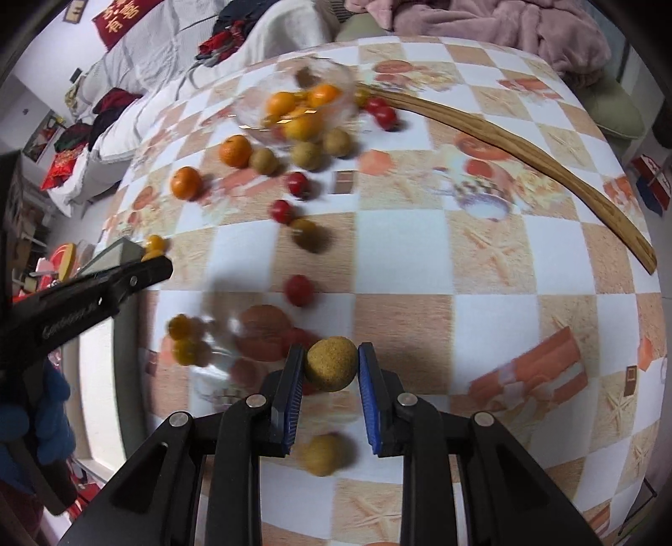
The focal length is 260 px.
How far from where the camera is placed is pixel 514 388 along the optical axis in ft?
0.414

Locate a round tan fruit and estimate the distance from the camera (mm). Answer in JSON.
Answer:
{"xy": [331, 363], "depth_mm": 106}

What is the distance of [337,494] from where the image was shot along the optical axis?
0.135 m

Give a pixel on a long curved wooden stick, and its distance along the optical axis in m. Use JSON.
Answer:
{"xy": [521, 143], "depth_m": 0.158}

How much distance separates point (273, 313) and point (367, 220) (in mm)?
98

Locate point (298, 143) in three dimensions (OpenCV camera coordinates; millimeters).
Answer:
(-27, -125, 201)

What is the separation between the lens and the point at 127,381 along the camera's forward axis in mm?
194

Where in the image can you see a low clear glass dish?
(227, 336)

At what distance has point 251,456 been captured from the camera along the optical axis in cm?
5.3

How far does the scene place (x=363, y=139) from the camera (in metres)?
0.211

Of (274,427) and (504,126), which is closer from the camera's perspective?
(274,427)

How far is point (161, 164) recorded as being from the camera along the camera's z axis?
1.014ft

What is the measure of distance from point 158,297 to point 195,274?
5.8 cm

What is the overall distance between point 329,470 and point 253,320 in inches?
4.70

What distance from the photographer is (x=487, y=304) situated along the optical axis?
147 millimetres

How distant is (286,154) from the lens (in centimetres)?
23.0

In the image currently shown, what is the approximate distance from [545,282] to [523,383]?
73 millimetres

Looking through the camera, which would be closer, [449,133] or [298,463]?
[298,463]

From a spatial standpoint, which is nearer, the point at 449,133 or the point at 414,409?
the point at 414,409

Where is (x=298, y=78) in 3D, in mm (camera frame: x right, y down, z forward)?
(-37, -249, 233)
